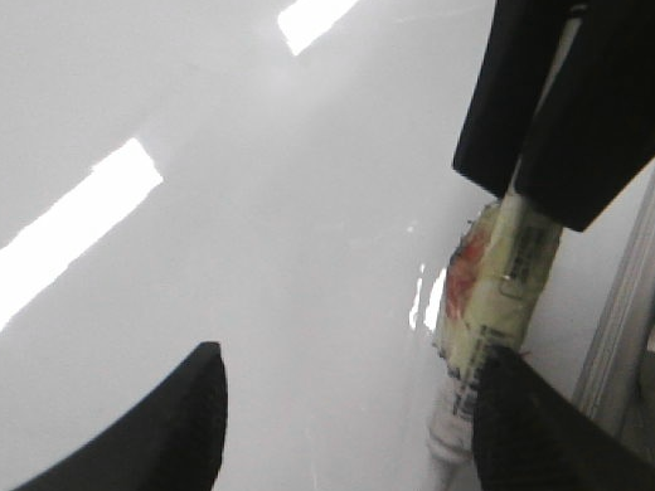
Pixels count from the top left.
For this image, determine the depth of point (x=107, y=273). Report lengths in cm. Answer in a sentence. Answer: The z-distance from the camera to point (x=107, y=273) is 20.8 cm.
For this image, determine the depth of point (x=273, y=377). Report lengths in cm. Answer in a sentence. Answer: The z-distance from the camera to point (x=273, y=377) is 20.6 cm.
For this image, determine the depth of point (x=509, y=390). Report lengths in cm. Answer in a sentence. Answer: The z-distance from the camera to point (x=509, y=390) is 9.8 cm.
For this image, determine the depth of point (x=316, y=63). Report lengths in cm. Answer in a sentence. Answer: The z-distance from the camera to point (x=316, y=63) is 27.8 cm.
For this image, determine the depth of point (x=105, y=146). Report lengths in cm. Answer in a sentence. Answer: The z-distance from the camera to point (x=105, y=146) is 23.0 cm.
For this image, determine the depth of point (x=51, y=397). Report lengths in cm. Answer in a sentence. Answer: The z-distance from the camera to point (x=51, y=397) is 18.7 cm.
